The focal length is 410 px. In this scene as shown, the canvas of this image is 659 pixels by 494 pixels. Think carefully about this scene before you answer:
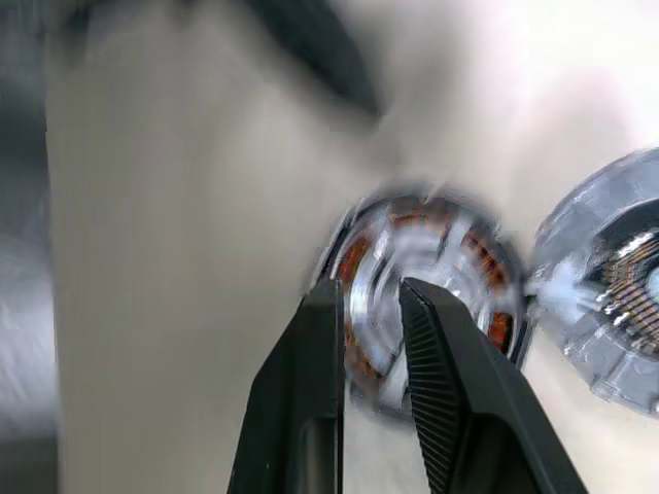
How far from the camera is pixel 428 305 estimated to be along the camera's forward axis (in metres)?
0.079

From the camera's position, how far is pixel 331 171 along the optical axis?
0.591 feet

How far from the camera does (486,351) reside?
0.068m

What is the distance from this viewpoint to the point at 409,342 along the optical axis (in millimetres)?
88

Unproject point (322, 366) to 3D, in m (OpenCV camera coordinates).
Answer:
(0.000, 0.019, 0.065)

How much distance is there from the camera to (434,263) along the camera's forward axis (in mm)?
152

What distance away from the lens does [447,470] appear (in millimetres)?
64

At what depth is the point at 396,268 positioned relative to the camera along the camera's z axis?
15.6 centimetres

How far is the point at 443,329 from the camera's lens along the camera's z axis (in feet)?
0.232

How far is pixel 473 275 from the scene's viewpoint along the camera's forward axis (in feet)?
0.488

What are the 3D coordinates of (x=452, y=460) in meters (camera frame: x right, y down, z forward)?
(0.019, 0.033, 0.063)
